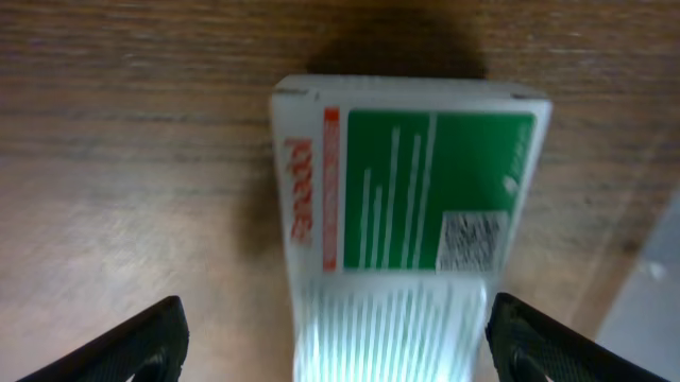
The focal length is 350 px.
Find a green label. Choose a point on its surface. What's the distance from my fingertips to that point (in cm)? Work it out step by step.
Where the fingertips would meet: at (337, 313), depth ≈ 9.5 cm
Green label: at (436, 162), depth ≈ 6.5 cm
Forward = object depth − fingertip depth = 6.5 − 9.5 = -3.0 cm
Right of the fingertips ≈ 1.9 cm
Down from the fingertips ≈ -3.9 cm
Straight-line distance = √(forward² + right² + down²) = √((-3.0)² + 1.9² + (-3.9)²) = 5.3 cm
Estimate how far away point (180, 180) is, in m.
0.10
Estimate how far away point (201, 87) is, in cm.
8.9
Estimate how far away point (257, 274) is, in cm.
11.3
